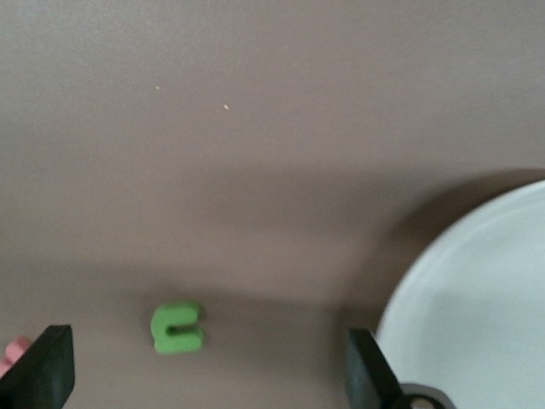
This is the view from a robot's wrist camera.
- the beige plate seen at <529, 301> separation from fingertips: 6.4 in
